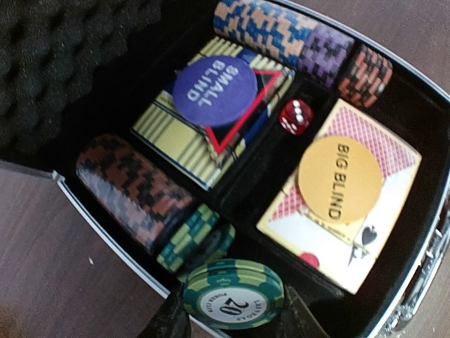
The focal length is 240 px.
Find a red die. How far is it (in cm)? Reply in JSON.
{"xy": [295, 116], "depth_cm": 13.4}
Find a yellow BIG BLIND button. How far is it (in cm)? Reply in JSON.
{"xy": [339, 178], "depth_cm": 11.3}
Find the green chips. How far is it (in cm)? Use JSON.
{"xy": [197, 240], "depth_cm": 10.2}
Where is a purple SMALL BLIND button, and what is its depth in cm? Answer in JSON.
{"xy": [214, 91], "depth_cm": 12.1}
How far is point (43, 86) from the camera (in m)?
0.10
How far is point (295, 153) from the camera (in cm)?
13.8
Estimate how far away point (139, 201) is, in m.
0.11
